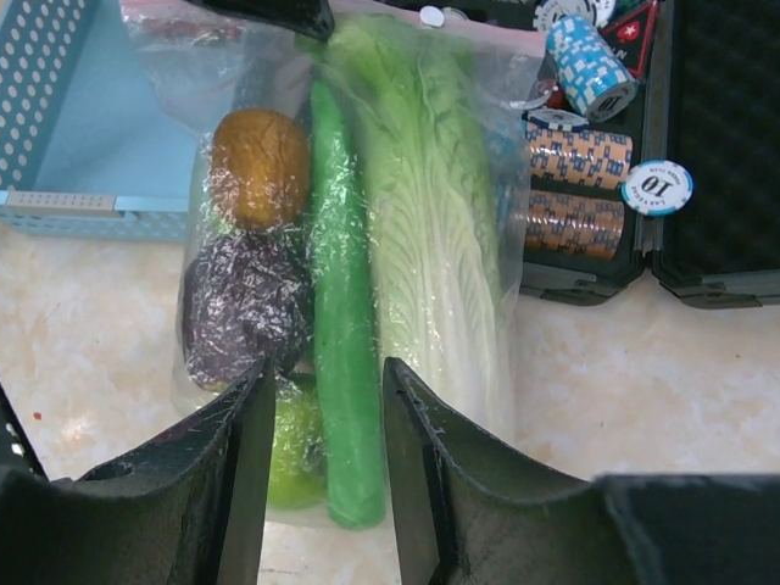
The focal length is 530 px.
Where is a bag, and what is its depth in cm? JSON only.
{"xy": [360, 189], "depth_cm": 27.5}
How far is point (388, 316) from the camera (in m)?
0.260
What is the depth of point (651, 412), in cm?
34.5
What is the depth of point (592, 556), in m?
0.036
